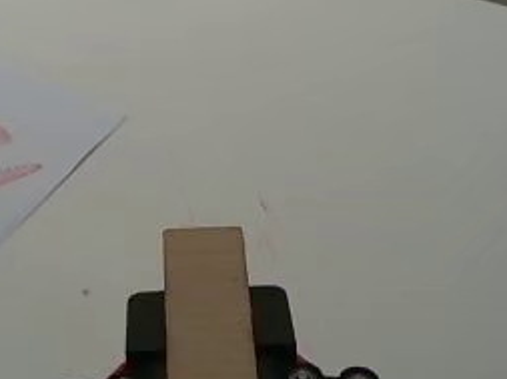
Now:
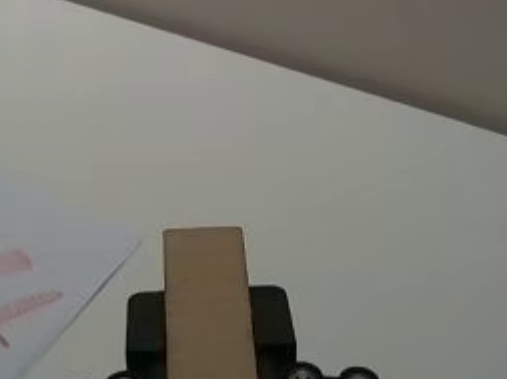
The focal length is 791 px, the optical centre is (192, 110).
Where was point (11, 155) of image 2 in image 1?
out of view
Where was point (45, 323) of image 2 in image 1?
[22, 195]
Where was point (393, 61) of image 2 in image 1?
out of view
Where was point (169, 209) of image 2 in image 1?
[157, 84]
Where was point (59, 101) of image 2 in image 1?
out of view
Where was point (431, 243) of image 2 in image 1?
[438, 114]
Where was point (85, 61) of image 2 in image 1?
out of view
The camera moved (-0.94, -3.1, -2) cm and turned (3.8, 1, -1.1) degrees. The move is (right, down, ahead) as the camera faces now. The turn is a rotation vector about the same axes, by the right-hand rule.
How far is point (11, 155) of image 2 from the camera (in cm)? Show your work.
Match in image 1: out of view, so can't triangulate
Depth by eye: about 34.8 cm
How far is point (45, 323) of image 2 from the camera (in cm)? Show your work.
Match in image 1: (22, 195)
Lens distortion: small
With the camera's turn undone = (22, 195) rotated by (-3.8, -1, 1.1) degrees = (4, 245)
Disparity in y = 245 - 323 = -78 px
Pixels from centre = 245 - 110 = 135 px
Depth = (focal length * move down - pixels from centre * move ahead) / disparity = (791 * (-3.1) - 135 * (-2)) / (-78) = (-2452.1 - (-270)) / (-78) = -2182.1 / (-78) = 28.0 cm
